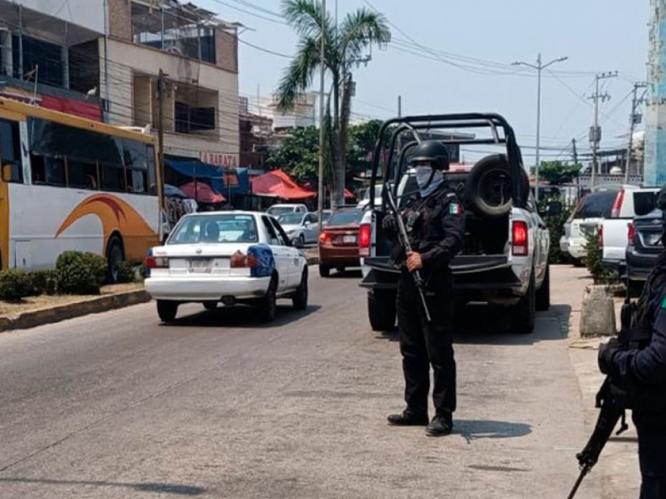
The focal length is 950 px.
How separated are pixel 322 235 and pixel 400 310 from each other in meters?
14.4

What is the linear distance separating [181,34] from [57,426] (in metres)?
40.5

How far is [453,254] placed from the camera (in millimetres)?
6825

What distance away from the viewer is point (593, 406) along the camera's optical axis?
7.65m

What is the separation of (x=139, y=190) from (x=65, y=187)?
397 centimetres

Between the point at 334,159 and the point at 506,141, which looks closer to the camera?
the point at 506,141

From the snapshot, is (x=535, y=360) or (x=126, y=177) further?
(x=126, y=177)

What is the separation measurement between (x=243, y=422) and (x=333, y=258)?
14345 mm

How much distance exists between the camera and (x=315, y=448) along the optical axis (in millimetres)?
6361

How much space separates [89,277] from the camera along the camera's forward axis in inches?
594

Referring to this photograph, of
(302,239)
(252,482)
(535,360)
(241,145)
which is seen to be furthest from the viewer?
(241,145)

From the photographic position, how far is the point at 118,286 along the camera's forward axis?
698 inches

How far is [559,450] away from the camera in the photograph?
6424 millimetres

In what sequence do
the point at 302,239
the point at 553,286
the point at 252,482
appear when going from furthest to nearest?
the point at 302,239 → the point at 553,286 → the point at 252,482

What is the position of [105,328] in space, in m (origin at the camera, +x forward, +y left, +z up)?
(12.66, 3.01, -1.05)

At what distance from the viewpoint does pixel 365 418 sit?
7279mm

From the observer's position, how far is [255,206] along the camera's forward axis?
48.2 meters

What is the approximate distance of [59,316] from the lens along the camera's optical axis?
44.4 ft

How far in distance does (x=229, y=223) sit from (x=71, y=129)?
6.69 m

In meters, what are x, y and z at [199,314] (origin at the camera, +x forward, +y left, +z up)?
(14.31, 2.00, -0.97)

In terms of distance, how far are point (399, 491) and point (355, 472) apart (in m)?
0.44

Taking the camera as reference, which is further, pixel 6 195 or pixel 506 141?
pixel 6 195

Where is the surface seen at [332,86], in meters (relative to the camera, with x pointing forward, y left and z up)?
(34.44, 0.01, 5.90)
